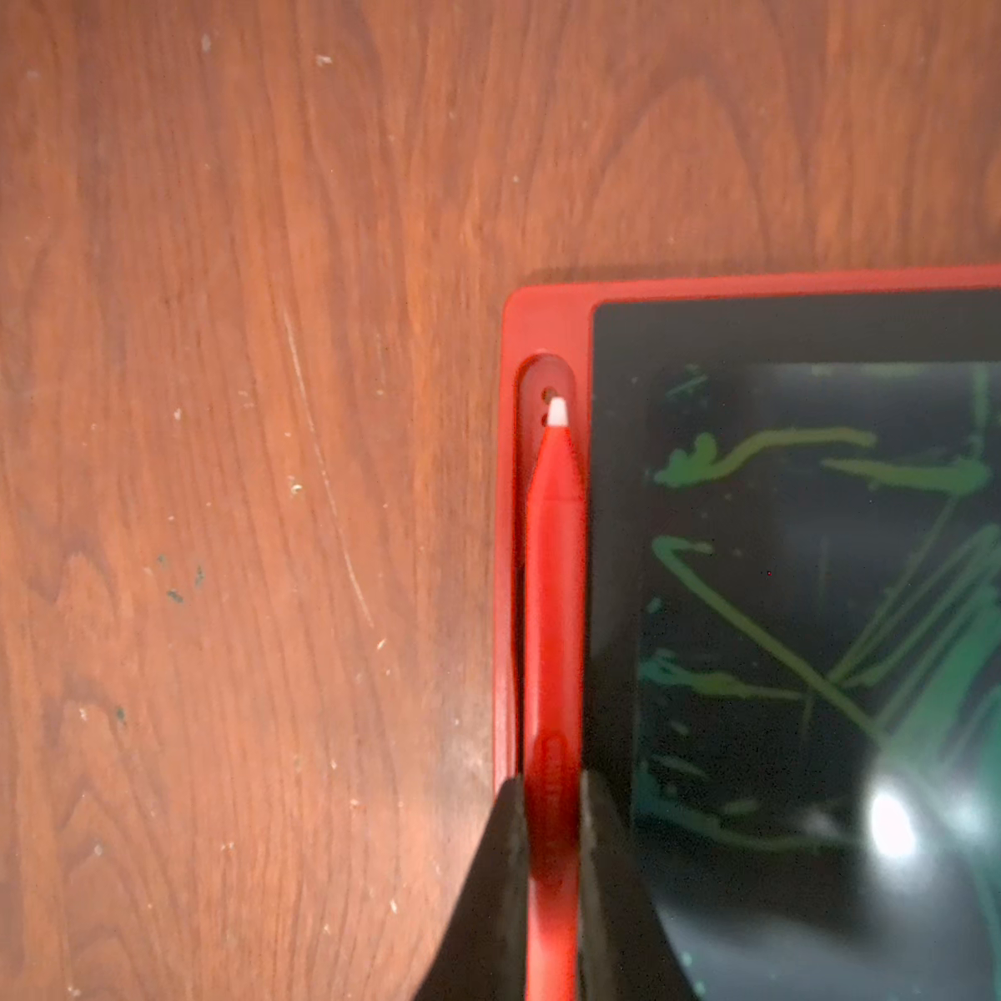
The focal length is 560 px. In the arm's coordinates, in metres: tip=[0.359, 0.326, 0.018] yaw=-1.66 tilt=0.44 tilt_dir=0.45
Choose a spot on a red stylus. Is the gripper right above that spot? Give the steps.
Red stylus: pixel (555, 606)
Where the gripper would land: (563, 813)
Error right in the picture ≈ 0.000 m
Error up in the picture ≈ 0.035 m
Picture right, in the arm's axes = (cos(yaw), sin(yaw)) = (cos(-1.66), sin(-1.66)) = (-0.089, -0.996)
Picture up, in the arm's axes = (-sin(yaw), cos(yaw)) = (0.996, -0.089)
Move = error right × picture right + error up × picture up = 0.000 × (-0.089, -0.996) + 0.035 × (0.996, -0.089) = (0.035, -0.003) m
New position = tip + move = (0.359, 0.326) + (0.035, -0.003) = (0.394, 0.323) m
Length of the move = √(0.035² + (-0.003)²) = 0.035 m
Lined up (within 0.02 m)? 0.035 ≥ 0.02, so no
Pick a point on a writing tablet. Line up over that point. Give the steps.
Writing tablet: pixel (997, 276)
Where the gripper would land: (563, 813)
Error right in the picture ≈ 0.058 m
Error up in the picture ≈ 0.079 m
Picture right, in the arm's axes = (cos(yaw), sin(yaw)) = (cos(-1.66), sin(-1.66)) = (-0.089, -0.996)
Picture up, in the arm's axes = (-sin(yaw), cos(yaw)) = (0.996, -0.089)
Move = error right × picture right + error up × picture up = 0.058 × (-0.089, -0.996) + 0.079 × (0.996, -0.089) = (0.074, -0.065) m
New position = tip + move = (0.359, 0.326) + (0.074, -0.065) = (0.433, 0.261) m
Length of the move = √(0.074² + (-0.065)²) = 0.098 m
Lined up to begin with (within 0.02 m)? 0.098 ≥ 0.02, so no
